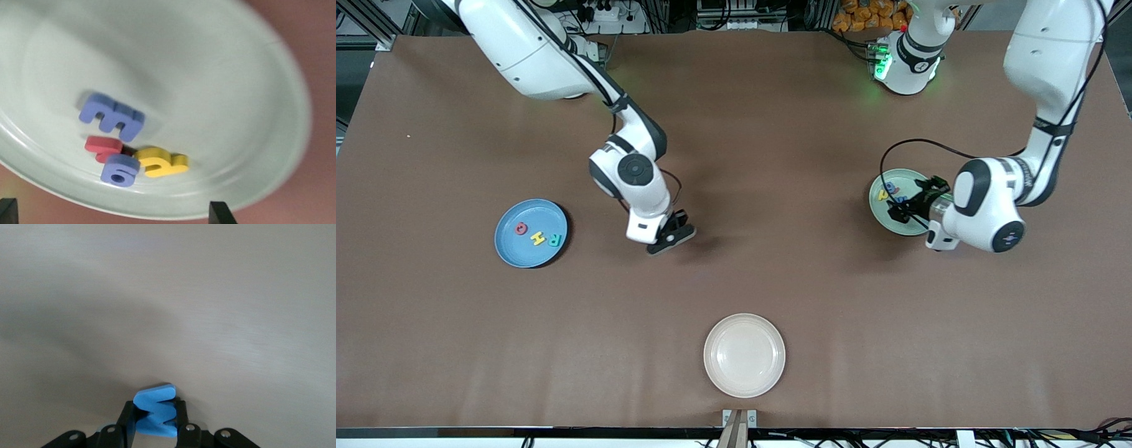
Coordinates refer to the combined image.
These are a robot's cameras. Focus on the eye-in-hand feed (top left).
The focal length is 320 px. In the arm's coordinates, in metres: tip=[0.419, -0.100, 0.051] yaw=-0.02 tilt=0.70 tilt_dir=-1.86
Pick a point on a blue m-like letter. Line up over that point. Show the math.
Blue m-like letter: at (110, 116)
Spot straight below the gripper: (134, 140)
Offset right in the picture: about -0.014 m
Offset up in the picture: about 0.018 m
Picture right, in the arm's axes = (cos(yaw), sin(yaw)) = (cos(-0.02), sin(-0.02)) = (1.000, -0.020)
Picture up, in the arm's axes = (-sin(yaw), cos(yaw)) = (0.020, 1.000)
Move = offset right * picture right + offset up * picture up = -0.014 * (1.000, -0.020) + 0.018 * (0.020, 1.000) = (-0.014, 0.018) m
Target = tip + move = (0.419, -0.100) + (-0.014, 0.018) = (0.405, -0.082) m
Distance to move = sqrt((-0.014)^2 + 0.018^2) = 0.023 m
Lined up to begin with (within 0.02 m)? 0.023 >= 0.02, so no
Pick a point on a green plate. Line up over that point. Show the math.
Green plate: at (115, 25)
Spot straight below the gripper: (134, 140)
Offset right in the picture: about -0.009 m
Offset up in the picture: about 0.078 m
Picture right, in the arm's axes = (cos(yaw), sin(yaw)) = (cos(-0.02), sin(-0.02)) = (1.000, -0.020)
Picture up, in the arm's axes = (-sin(yaw), cos(yaw)) = (0.020, 1.000)
Move = offset right * picture right + offset up * picture up = -0.009 * (1.000, -0.020) + 0.078 * (0.020, 1.000) = (-0.007, 0.078) m
Target = tip + move = (0.419, -0.100) + (-0.007, 0.078) = (0.412, -0.022) m
Distance to move = sqrt((-0.007)^2 + 0.078^2) = 0.078 m
Lined up to begin with (within 0.02 m)? 0.078 >= 0.02, so no
